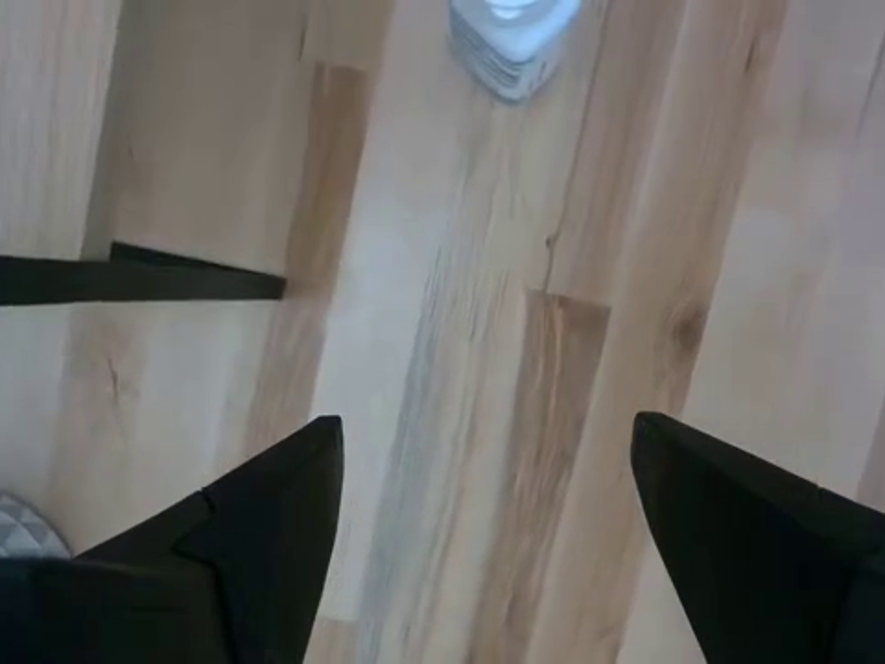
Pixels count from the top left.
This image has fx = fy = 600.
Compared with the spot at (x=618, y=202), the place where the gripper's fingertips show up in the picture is lower.
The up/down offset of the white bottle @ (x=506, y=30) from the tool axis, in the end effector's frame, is 8.6 centimetres up.
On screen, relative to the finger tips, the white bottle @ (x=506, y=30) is higher.
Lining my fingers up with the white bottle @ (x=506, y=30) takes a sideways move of 1.5 centimetres right.
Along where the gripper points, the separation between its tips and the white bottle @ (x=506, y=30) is 13.6 centimetres.
